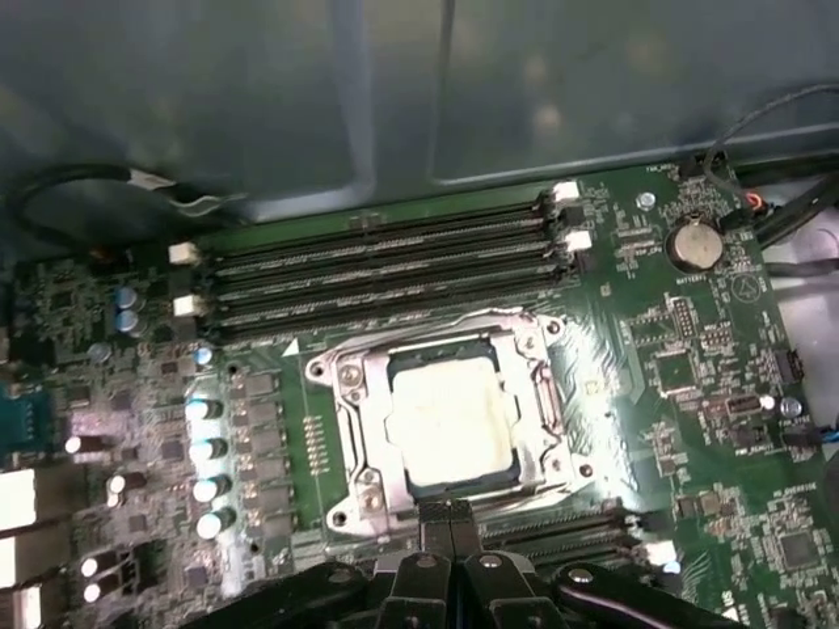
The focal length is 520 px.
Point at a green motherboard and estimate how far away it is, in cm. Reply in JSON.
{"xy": [584, 315], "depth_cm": 20.9}
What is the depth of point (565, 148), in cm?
20.1
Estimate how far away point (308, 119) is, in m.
0.156
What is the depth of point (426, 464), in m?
0.189
